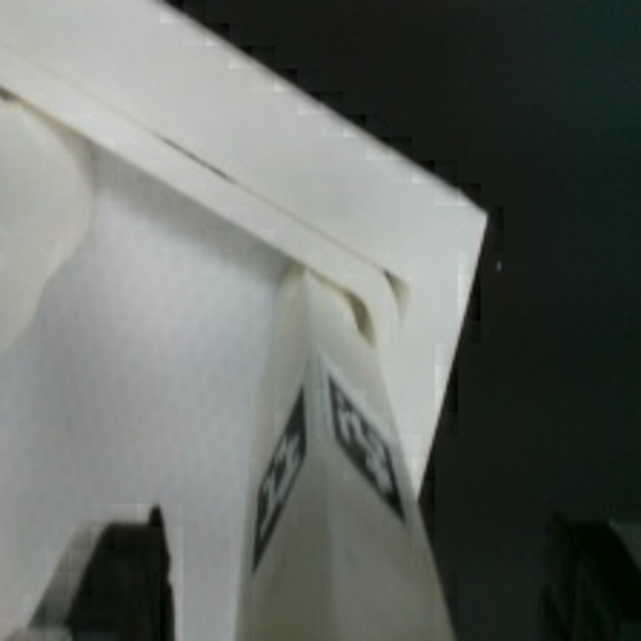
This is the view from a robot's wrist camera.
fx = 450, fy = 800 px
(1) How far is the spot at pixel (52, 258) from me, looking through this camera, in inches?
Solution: 5.7 inches
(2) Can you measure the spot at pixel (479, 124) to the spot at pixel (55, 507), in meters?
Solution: 0.193 meters
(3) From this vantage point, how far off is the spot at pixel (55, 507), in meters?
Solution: 0.189 meters
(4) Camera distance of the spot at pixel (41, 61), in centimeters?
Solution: 13.5 centimeters
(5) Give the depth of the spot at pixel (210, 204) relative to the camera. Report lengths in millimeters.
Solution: 145 millimeters
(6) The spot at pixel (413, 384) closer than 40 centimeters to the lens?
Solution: yes
